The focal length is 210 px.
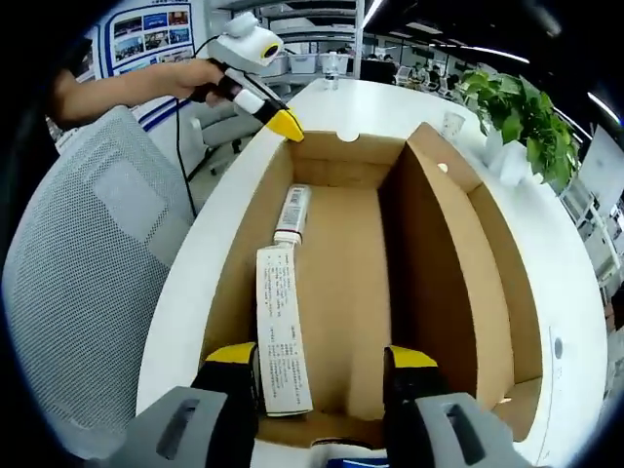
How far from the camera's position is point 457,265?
0.393ft

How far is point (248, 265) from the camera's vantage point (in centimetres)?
15.3

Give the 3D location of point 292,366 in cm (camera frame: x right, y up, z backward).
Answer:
(-1.7, -6.7, -10.6)

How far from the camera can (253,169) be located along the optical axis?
1.083 feet

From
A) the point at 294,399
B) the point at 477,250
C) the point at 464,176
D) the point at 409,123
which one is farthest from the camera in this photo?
the point at 409,123

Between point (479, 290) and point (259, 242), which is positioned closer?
point (479, 290)

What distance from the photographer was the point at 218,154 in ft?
5.607

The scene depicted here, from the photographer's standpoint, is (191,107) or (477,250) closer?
(477,250)

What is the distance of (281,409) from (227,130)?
5.328 ft

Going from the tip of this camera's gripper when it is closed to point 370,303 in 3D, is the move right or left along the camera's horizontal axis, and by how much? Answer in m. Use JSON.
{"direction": "right", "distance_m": 0.037}

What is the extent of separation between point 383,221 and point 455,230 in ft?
0.378

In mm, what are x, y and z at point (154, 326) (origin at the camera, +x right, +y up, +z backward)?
(-193, -87, -169)

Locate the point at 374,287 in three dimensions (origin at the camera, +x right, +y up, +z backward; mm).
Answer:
(54, -36, -202)

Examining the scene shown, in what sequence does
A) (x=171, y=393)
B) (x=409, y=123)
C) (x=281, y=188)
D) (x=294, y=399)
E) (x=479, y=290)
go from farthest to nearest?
(x=409, y=123) > (x=281, y=188) > (x=479, y=290) > (x=294, y=399) > (x=171, y=393)

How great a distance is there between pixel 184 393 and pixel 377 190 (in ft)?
1.002

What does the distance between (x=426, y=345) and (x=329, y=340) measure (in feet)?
0.276

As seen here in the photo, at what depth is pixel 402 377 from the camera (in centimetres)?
7.3

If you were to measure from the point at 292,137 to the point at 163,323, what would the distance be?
0.264m

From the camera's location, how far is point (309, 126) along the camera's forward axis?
1.454ft

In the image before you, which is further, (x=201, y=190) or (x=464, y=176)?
(x=201, y=190)

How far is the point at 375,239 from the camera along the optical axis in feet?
0.773

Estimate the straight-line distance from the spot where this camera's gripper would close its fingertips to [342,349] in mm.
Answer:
50

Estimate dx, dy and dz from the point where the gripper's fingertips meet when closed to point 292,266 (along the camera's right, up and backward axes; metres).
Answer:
(-0.032, 0.044, -0.020)

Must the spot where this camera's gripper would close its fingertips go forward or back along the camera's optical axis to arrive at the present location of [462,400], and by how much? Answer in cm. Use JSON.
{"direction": "back", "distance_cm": 8.1}

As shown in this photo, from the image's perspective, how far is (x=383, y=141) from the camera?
0.734 feet

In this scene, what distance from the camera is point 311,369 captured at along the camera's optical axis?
0.156 meters

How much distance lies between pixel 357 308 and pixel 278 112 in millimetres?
225
